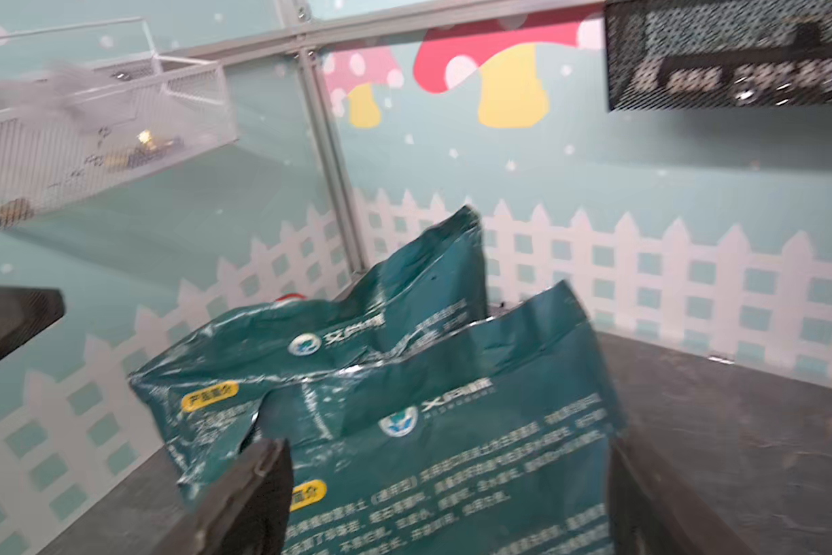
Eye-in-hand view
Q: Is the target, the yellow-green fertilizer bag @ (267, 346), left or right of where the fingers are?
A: left
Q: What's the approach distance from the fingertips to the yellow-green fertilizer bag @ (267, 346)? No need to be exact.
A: around 0.16 m
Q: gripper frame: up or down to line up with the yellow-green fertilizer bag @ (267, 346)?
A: down
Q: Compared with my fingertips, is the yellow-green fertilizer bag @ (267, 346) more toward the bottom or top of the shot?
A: top
